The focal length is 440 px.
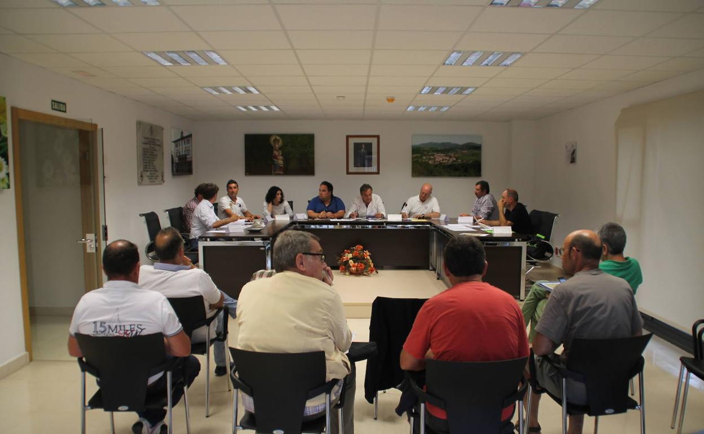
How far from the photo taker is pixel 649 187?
17.0 feet

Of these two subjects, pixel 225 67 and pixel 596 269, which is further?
pixel 225 67

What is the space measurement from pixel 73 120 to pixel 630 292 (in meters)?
4.96

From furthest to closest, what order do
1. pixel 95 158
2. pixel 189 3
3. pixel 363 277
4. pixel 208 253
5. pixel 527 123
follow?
pixel 527 123 > pixel 363 277 > pixel 208 253 > pixel 95 158 > pixel 189 3

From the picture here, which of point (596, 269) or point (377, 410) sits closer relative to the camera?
point (596, 269)

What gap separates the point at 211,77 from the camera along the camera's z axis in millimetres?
5031

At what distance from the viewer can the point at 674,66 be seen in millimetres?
4383

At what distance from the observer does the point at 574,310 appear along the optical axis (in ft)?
7.13

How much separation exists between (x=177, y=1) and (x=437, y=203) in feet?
17.2

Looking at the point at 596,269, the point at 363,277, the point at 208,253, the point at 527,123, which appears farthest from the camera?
the point at 527,123

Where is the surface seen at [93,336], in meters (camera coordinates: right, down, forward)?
(-1.17, 0.55, 2.01)

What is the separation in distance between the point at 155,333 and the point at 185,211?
16.2ft

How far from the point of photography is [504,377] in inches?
69.7

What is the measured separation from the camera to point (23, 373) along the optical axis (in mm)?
3678

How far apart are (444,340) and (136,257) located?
1.55m

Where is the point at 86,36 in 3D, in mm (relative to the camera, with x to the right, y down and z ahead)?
(-2109, -1434, 3500)

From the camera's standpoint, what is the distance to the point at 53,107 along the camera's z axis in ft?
14.8

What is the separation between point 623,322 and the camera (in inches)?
85.1

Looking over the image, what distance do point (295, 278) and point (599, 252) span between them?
1.56 m

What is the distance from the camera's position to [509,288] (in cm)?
505

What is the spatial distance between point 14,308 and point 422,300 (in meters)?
3.58

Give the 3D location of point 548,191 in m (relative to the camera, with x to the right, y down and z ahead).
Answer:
(3.70, -0.48, 8.30)

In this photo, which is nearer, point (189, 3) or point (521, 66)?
point (189, 3)
